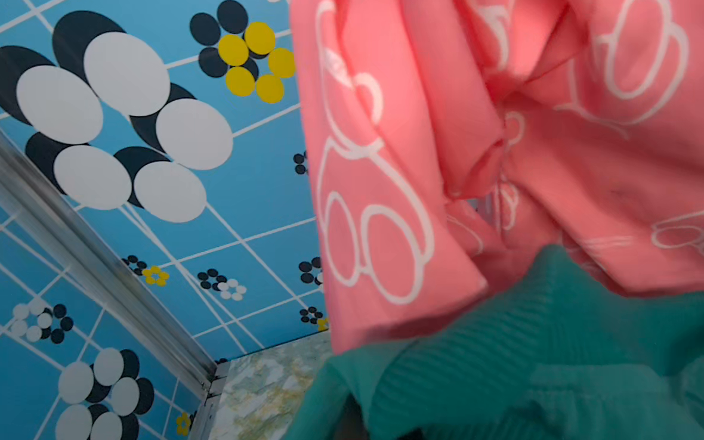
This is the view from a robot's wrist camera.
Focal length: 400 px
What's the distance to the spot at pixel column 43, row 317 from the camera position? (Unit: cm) It's roughly 53.8 cm from the lens.
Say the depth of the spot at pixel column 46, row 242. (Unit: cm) About 56.4 cm from the camera.
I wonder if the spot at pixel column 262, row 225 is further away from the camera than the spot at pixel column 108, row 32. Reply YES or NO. YES
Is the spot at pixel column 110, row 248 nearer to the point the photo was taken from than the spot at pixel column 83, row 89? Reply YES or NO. NO
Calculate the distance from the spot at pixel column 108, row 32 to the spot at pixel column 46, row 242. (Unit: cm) Just about 29.2 cm.
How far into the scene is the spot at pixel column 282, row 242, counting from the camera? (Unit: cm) I'd estimate 59.8 cm.
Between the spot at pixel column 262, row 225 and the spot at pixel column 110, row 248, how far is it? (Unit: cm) Somewhere around 22.2 cm.
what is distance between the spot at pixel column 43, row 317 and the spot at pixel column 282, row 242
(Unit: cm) About 30.8 cm apart.
